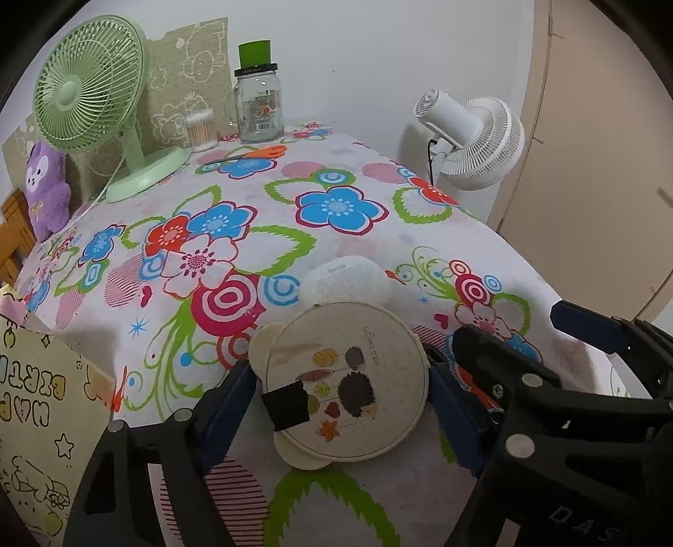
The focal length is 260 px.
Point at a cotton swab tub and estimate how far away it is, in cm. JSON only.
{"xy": [202, 131], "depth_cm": 34.9}
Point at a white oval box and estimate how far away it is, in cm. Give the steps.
Pixel: (347, 280)
Edge pixels: (300, 283), (392, 280)
Size in pixels = √((392 - 300)² + (283 - 280)²) = 92 px
Actual size ≈ 5.1 cm
Distance from the camera = focal length · actual size / size in pixels = 260 · 5.1 / 92 = 14.4 cm
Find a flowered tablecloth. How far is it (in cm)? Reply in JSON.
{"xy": [269, 236], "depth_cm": 19.6}
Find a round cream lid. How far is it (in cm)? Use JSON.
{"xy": [345, 379], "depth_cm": 10.6}
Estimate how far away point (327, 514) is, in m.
0.08
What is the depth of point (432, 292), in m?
0.16
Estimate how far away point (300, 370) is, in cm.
10.7
